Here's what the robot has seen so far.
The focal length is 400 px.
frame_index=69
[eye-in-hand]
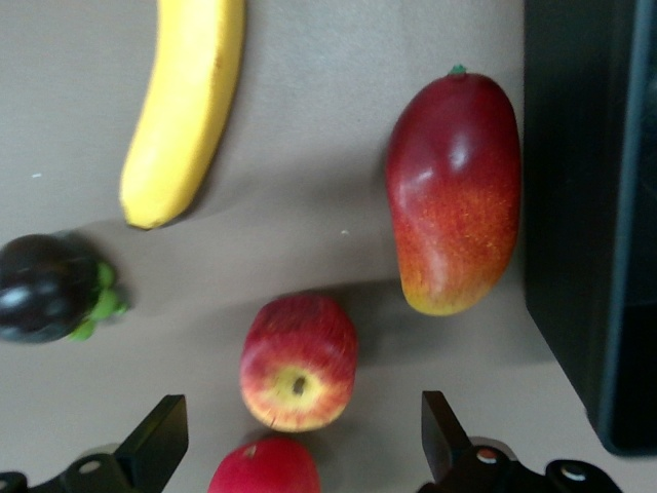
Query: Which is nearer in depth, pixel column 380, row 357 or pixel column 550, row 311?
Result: pixel column 550, row 311
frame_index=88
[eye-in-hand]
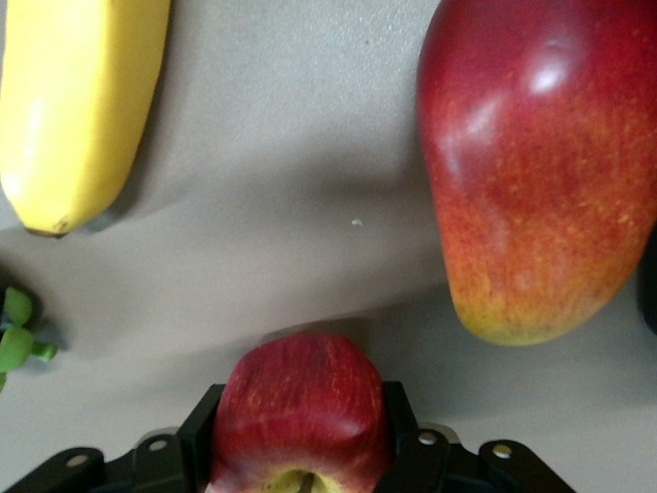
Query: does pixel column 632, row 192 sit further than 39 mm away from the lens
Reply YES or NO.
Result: YES
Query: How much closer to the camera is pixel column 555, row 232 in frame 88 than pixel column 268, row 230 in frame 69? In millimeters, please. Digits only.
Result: 140
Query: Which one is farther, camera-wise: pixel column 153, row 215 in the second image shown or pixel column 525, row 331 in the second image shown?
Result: pixel column 153, row 215 in the second image shown
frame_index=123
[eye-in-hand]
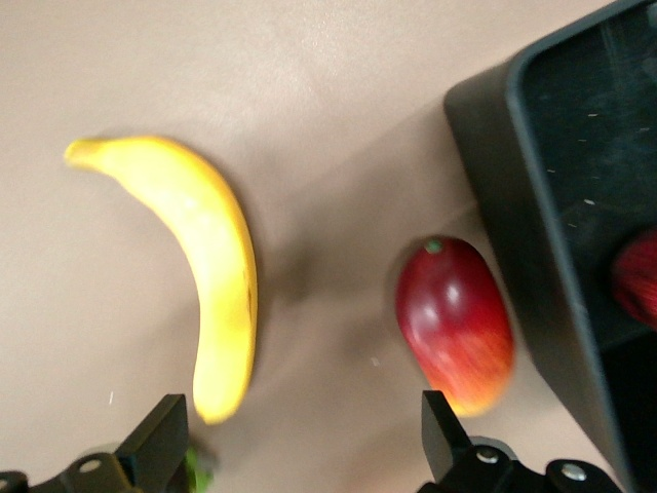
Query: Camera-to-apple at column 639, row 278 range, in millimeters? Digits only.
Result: 236
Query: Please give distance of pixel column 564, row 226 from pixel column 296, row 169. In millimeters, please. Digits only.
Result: 178
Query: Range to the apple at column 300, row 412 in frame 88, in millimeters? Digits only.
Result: 120
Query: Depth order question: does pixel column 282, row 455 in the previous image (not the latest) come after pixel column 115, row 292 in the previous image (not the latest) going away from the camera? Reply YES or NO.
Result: NO
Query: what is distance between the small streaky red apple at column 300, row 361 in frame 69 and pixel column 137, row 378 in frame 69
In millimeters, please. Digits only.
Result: 155
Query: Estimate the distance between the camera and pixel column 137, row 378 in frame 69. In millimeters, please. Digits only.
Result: 285
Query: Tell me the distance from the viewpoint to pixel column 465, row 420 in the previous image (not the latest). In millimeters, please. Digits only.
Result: 184
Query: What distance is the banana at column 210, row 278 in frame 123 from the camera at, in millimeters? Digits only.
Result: 220
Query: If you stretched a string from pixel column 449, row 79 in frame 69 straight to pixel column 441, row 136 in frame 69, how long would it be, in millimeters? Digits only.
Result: 30
